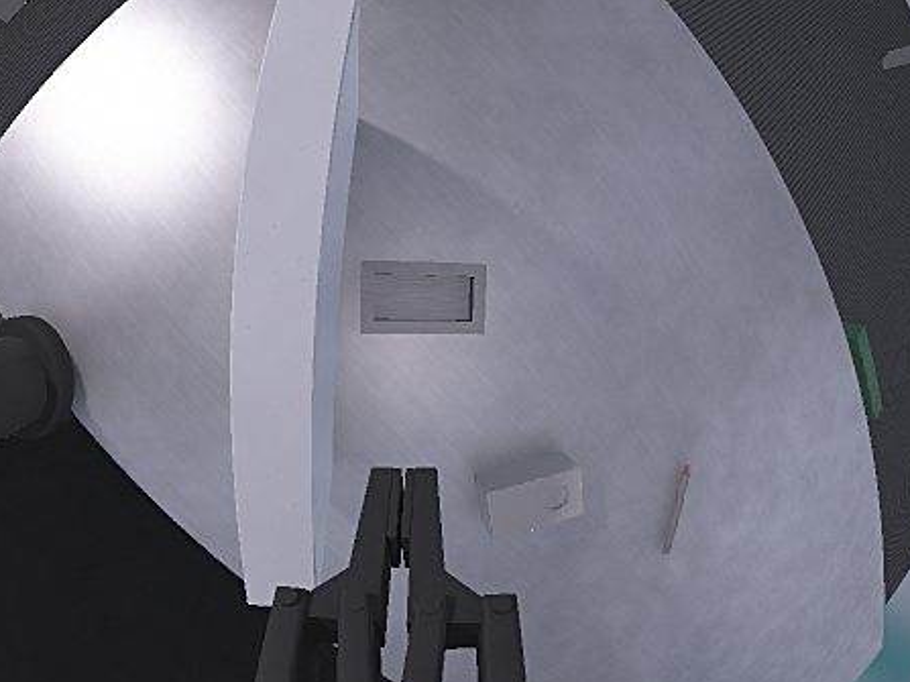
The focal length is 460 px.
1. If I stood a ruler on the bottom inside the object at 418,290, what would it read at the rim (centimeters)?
1.0
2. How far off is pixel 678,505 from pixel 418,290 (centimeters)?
28.8
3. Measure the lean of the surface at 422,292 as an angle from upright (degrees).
90
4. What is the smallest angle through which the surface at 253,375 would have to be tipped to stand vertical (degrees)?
90
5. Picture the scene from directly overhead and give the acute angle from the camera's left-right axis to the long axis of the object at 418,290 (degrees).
2
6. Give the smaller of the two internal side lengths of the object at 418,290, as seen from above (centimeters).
2.7
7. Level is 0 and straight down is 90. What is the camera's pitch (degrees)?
76
